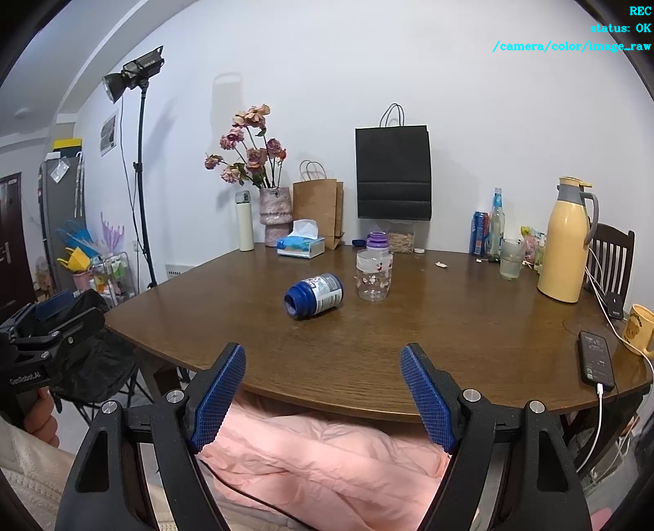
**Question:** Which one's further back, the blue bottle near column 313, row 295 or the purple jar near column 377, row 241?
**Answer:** The purple jar.

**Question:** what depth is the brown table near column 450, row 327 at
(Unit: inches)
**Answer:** Approximately 15.0 in.

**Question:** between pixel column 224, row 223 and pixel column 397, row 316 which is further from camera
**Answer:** Pixel column 224, row 223.

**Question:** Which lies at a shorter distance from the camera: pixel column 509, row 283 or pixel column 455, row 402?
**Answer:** Pixel column 455, row 402.

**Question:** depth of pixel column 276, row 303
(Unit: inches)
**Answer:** Approximately 19.8 in.

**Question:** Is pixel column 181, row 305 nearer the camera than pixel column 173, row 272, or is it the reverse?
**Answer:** Pixel column 181, row 305.

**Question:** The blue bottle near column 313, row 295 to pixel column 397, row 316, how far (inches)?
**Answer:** Approximately 6.1 in.

